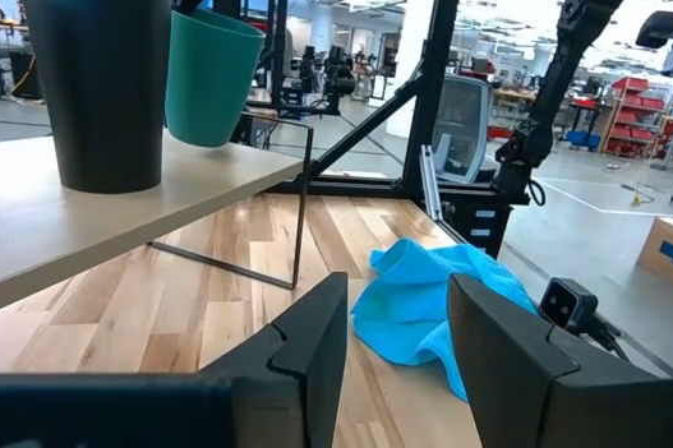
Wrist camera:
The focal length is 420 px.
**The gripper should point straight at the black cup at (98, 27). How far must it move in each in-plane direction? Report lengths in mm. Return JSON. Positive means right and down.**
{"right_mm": -151, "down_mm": -78}

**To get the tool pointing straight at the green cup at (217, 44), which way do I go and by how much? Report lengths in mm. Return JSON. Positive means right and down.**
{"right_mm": -123, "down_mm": -75}

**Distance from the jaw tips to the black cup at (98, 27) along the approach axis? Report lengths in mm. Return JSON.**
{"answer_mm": 139}

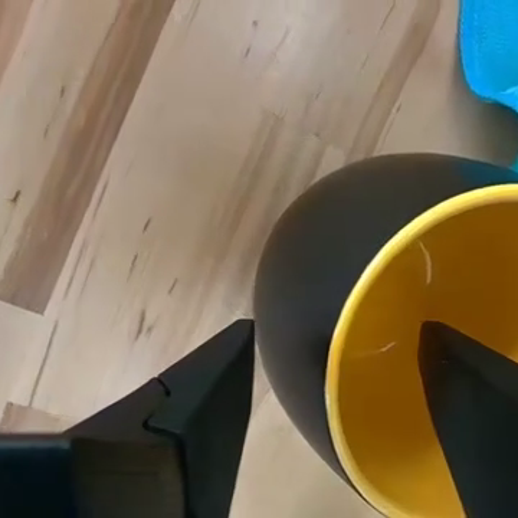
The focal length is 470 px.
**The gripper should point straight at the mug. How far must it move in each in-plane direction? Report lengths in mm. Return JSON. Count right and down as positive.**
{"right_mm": 50, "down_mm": -7}

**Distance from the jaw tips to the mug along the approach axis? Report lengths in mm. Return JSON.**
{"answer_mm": 28}

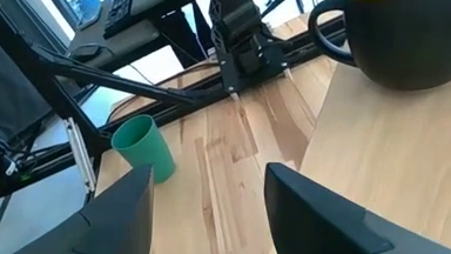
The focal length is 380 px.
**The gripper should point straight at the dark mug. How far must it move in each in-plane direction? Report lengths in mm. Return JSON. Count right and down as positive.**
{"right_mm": 161, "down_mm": -35}

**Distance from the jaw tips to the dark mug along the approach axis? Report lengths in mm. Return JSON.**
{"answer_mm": 195}

